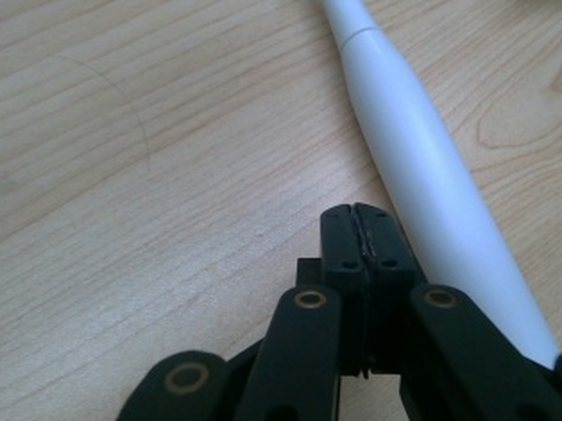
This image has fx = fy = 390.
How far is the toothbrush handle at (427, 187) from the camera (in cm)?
11.6
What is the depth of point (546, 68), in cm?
15.5
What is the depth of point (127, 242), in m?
0.12
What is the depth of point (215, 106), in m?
0.14
